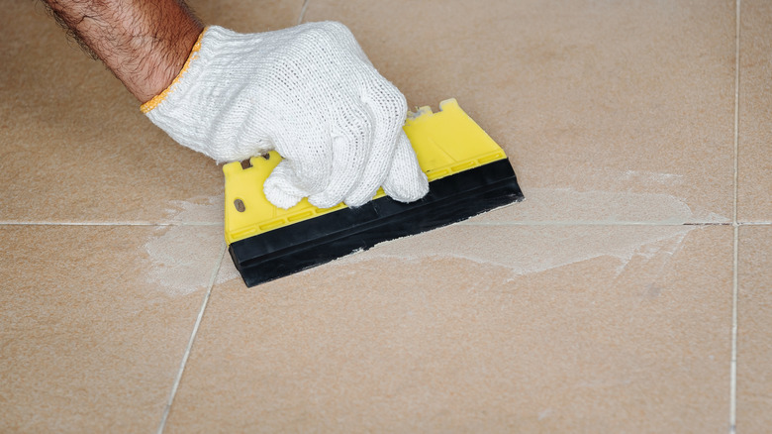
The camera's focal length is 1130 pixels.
[request] How far is the white knitted glove from where the picture was taken? [centimeters] A rough figure will do. Don't use digits.
[reply] sixty-seven centimetres
[request] depth of the beige ceramic tile located at (476, 336)
[centimeters] A rough figure will do. Don't use digits.
[reply] sixty-six centimetres
[request] What's the grasp width for the white knitted glove? [centimeters] A rough figure will do. Don't use digits.
[reply] eleven centimetres
[request] What would a ruler say the yellow plastic handle is, lengthwise? [centimeters] A rough figure will do. Don't use digits.
[reply] eighteen centimetres
[request] Please, the length of the black rubber pad? [centimeters] A rough figure will do. Don't use digits.
[reply] eighteen centimetres
[request] Before I go further, how long is the beige ceramic tile located at (476, 336)? [centimeters] A rough figure will do. Don't use digits.
[reply] thirty-two centimetres
